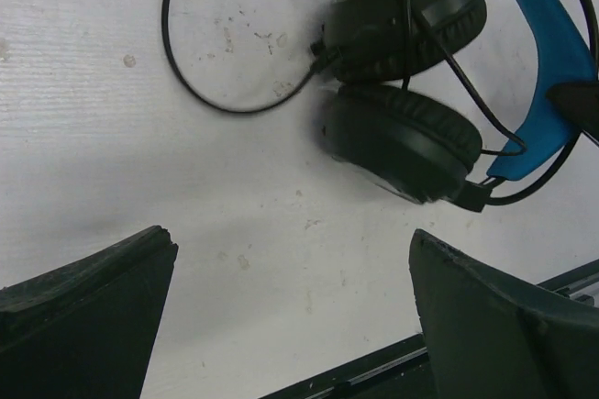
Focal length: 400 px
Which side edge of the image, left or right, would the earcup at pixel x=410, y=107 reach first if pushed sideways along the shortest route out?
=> right
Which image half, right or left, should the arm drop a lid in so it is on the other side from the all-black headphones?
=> left
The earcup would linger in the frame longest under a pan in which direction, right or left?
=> right
